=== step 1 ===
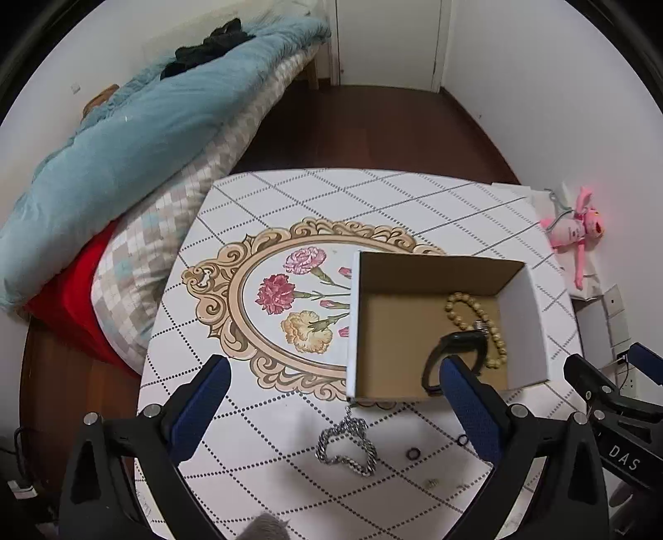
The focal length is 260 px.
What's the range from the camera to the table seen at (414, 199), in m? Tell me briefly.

Approximately 0.341 metres.

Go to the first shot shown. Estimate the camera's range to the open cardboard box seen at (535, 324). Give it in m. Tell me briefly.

0.182 metres or so.

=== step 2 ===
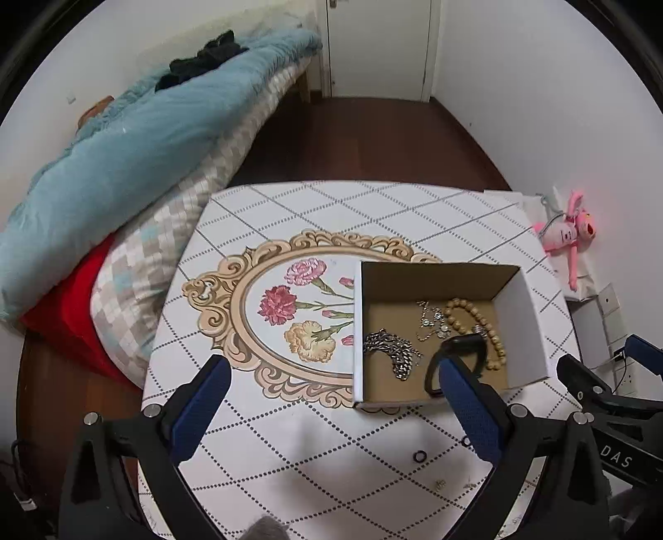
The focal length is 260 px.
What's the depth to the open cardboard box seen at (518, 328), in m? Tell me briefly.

0.214 metres, roughly.

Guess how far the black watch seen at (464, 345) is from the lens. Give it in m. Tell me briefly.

The camera is 0.218 metres from the black watch seen at (464, 345).

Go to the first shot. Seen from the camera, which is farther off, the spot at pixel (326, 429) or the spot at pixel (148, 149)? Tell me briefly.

It would be the spot at pixel (148, 149).

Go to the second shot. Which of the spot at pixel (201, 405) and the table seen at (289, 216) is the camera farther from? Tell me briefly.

Looks like the table seen at (289, 216).

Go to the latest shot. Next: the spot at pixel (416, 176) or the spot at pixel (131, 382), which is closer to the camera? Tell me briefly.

The spot at pixel (131, 382) is closest.

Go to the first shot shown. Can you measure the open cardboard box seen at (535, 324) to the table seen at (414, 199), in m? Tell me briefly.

That's roughly 0.236 metres.

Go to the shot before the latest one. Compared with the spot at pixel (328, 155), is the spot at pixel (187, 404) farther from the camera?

no

